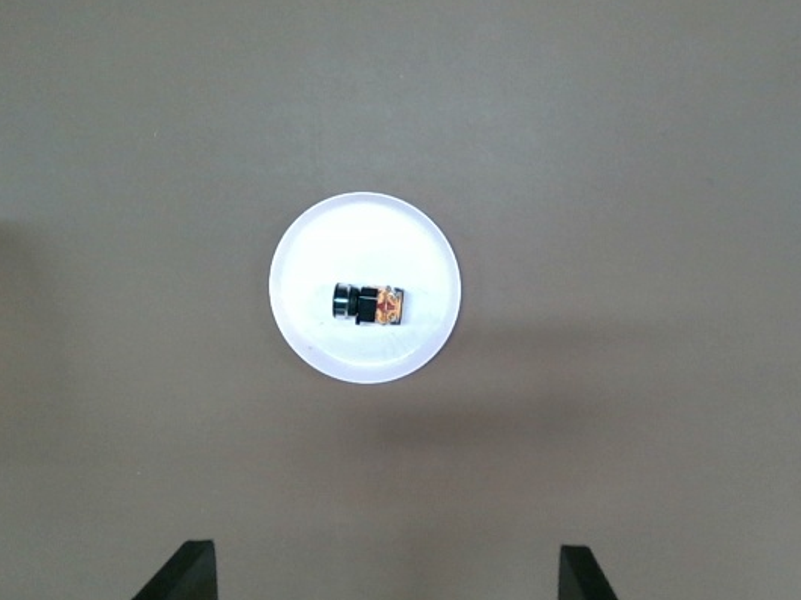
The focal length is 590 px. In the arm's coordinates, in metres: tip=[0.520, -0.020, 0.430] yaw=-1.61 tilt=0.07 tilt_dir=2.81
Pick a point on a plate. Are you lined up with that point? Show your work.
Plate: pixel (361, 239)
Spot straight below the gripper: (425, 327)
Gap right in the picture ≈ -0.060 m
Gap up in the picture ≈ 0.087 m
Picture right, in the arm's axes = (cos(yaw), sin(yaw)) = (cos(-1.61), sin(-1.61)) = (-0.039, -0.999)
Picture up, in the arm's axes = (-sin(yaw), cos(yaw)) = (0.999, -0.039)
Move = gap right * picture right + gap up * picture up = -0.060 * (-0.039, -0.999) + 0.087 * (0.999, -0.039) = (0.089, 0.057) m
New position = tip + move = (0.520, -0.020) + (0.089, 0.057) = (0.609, 0.037) m
Length of the move = sqrt(0.089^2 + 0.057^2) = 0.106 m
Lined up (within 0.02 m)? 0.106 >= 0.02, so no
